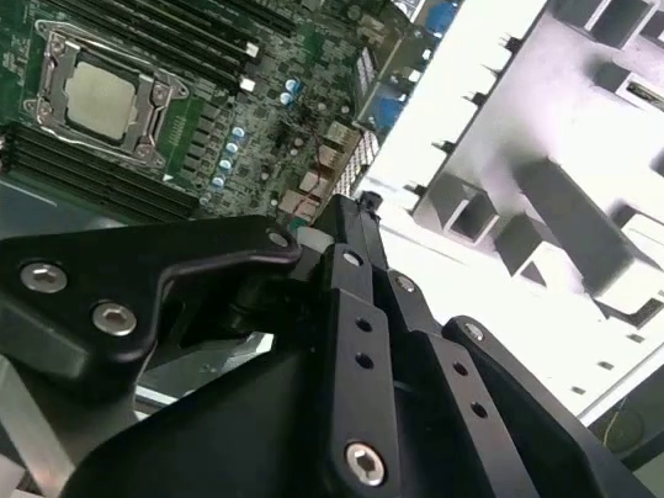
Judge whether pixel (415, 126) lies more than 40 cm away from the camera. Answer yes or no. no
